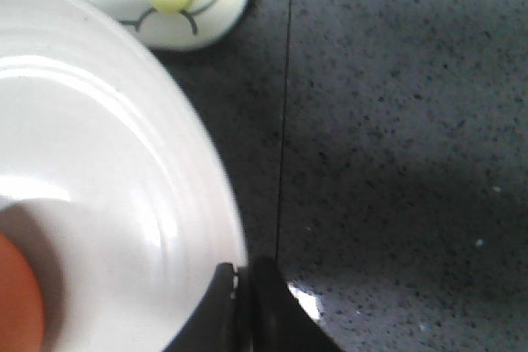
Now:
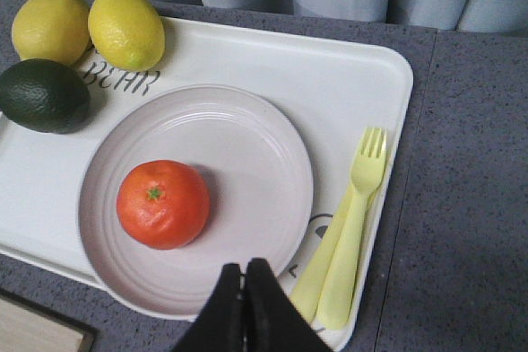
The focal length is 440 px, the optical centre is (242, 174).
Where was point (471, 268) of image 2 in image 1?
out of view
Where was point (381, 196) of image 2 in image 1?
out of view
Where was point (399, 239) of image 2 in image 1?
out of view
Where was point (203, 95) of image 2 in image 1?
out of view
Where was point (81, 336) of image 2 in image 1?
out of view
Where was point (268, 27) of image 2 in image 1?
out of view
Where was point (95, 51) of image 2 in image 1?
out of view
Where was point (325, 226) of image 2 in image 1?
out of view
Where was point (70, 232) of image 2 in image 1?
out of view
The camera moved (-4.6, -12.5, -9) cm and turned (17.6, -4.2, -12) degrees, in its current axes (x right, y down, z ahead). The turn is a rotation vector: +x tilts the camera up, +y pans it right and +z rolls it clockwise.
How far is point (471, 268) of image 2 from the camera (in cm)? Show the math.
Same point in image 1: out of view, so can't triangulate
Depth by eye ≈ 32.0 cm
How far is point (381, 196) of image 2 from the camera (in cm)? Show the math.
Same point in image 1: out of view, so can't triangulate
Depth by eye ≈ 33.6 cm
